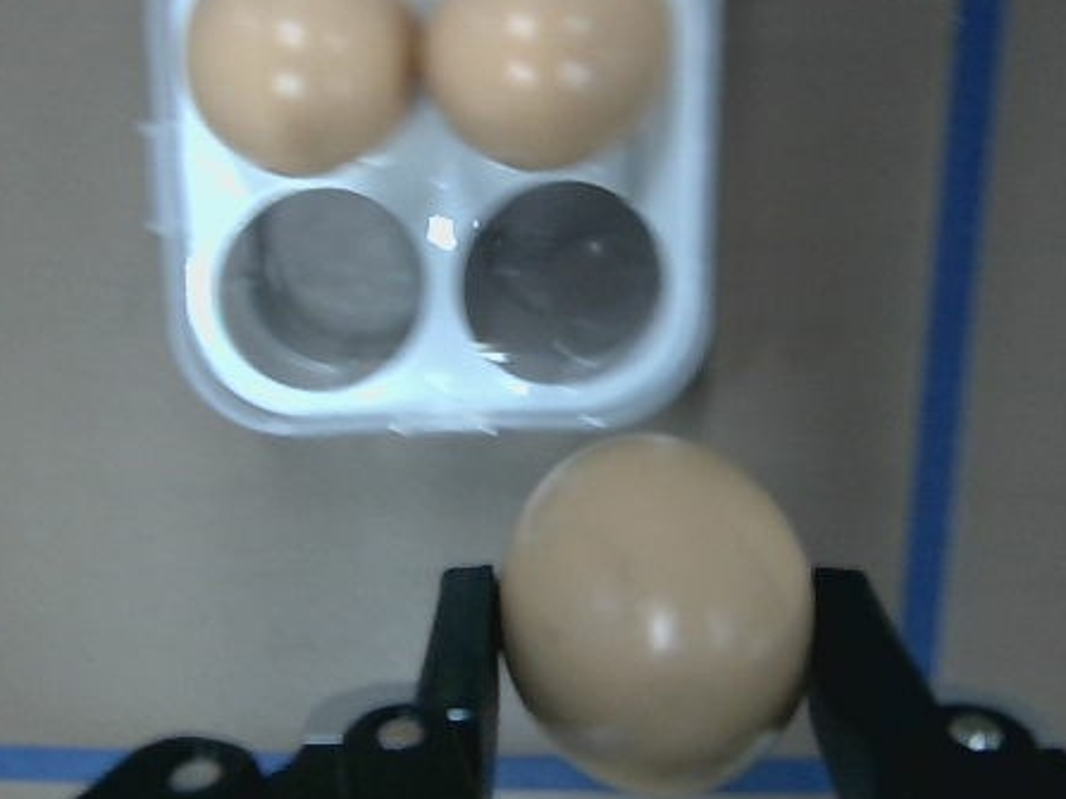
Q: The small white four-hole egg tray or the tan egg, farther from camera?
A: the small white four-hole egg tray
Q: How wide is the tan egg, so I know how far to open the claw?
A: 3.9 cm
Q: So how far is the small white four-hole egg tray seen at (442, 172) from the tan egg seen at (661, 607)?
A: 10.3 cm
